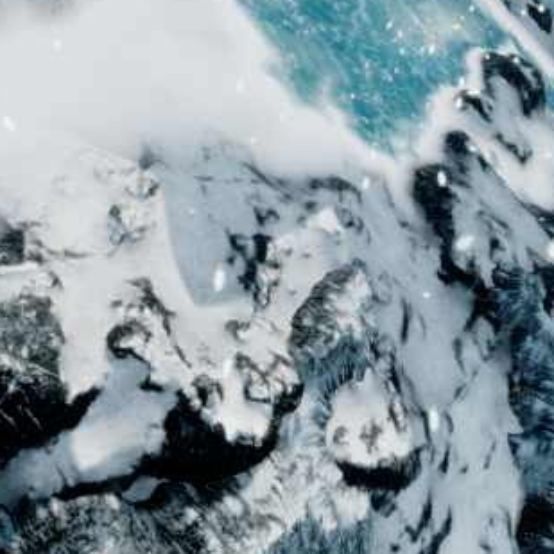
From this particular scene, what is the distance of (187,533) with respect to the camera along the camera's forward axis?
124 inches

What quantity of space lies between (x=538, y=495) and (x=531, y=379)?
105 cm

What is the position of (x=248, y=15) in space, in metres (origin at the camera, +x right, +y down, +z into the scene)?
(-0.29, -2.72, 5.70)

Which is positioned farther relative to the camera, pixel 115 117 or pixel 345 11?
pixel 345 11

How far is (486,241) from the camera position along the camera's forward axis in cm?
595

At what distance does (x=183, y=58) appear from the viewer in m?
4.83

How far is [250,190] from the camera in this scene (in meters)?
4.46

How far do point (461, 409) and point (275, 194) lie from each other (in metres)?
2.51

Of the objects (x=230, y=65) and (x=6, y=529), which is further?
(x=230, y=65)

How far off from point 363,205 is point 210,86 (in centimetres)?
174

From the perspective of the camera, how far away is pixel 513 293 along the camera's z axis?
5.62 metres

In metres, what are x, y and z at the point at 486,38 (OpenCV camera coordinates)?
(3.82, -4.33, 9.61)

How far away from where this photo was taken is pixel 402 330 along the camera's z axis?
4951 millimetres

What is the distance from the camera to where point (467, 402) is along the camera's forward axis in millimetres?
5193

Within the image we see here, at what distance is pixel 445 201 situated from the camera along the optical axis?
19.6 feet

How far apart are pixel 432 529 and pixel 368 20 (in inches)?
241

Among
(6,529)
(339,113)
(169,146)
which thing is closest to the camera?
(6,529)

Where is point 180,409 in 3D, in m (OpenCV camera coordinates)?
(-0.50, 0.70, 3.32)

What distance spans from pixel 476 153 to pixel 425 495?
4.23 metres

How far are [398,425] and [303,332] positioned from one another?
3.25 ft

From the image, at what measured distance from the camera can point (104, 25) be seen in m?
4.50

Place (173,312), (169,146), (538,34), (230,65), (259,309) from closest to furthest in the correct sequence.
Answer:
1. (173,312)
2. (259,309)
3. (169,146)
4. (230,65)
5. (538,34)

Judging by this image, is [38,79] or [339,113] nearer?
[38,79]
